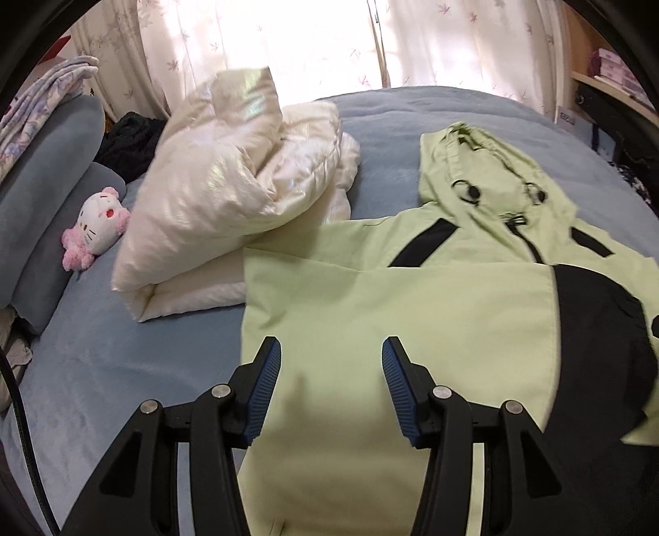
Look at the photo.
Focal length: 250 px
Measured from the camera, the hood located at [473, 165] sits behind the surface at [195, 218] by 5.7 in.
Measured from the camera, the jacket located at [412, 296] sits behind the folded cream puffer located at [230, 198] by 1.7 in.
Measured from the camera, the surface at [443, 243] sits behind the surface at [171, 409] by 6.0 in.
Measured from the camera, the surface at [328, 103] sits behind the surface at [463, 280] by 4.3 in.
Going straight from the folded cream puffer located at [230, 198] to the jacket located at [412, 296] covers 6.0 in.
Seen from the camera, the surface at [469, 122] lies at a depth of 17.6 in.
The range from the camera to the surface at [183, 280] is 8.8 in.
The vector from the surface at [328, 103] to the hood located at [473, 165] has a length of 9.1 in.
